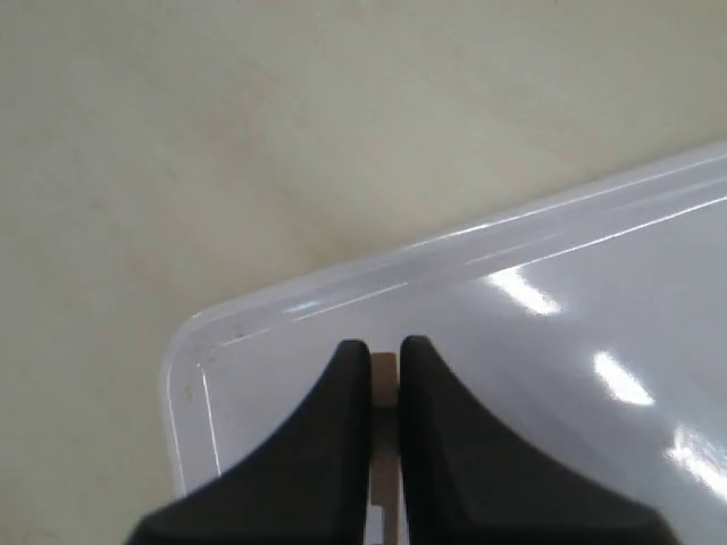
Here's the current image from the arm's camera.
* **real distance the point at (534, 56) to the point at (509, 109):** 24 millimetres
* **distance camera to the point at (327, 164):** 244 millimetres
* **depth order the point at (501, 43) vs the point at (594, 407) - farther:** the point at (501, 43)
